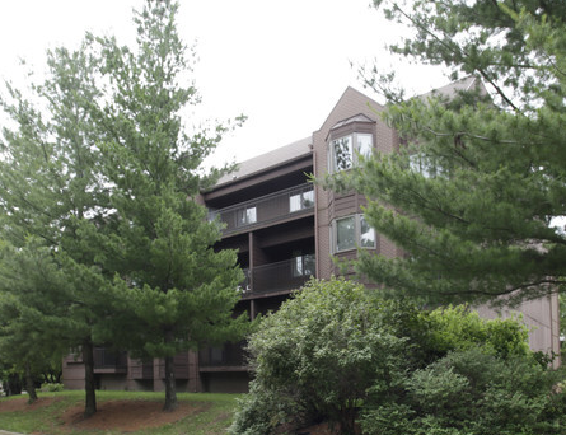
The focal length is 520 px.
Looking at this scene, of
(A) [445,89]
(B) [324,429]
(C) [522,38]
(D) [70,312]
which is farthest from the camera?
(D) [70,312]

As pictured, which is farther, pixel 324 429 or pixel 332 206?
pixel 332 206

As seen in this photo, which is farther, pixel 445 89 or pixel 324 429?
pixel 445 89

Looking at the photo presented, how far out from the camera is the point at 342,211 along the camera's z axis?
795 inches

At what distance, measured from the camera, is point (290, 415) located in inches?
416

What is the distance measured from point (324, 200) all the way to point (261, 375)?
1225cm

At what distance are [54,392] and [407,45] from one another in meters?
31.4

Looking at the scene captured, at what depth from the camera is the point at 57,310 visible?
17.3m

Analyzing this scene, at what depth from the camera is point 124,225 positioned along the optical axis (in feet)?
53.1

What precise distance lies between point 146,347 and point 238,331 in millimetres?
2836

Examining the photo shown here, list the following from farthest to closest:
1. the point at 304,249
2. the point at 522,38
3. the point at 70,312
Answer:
the point at 304,249 > the point at 70,312 > the point at 522,38

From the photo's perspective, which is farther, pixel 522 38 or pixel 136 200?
pixel 136 200

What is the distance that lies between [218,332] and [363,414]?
27.6 ft

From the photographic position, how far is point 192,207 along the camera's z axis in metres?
17.1

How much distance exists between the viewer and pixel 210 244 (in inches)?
699

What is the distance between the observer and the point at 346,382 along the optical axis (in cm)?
930

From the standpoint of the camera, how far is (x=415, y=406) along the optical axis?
830 cm

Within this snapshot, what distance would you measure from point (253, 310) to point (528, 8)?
56.7 ft

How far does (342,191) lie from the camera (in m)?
10.8

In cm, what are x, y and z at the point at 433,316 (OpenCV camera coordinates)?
(322, 211, 1091)

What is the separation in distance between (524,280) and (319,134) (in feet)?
49.0

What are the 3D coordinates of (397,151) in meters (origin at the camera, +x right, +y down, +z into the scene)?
(2.31, -1.31, 10.49)

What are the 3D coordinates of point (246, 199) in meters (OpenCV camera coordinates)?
(-1.92, -0.95, 27.90)
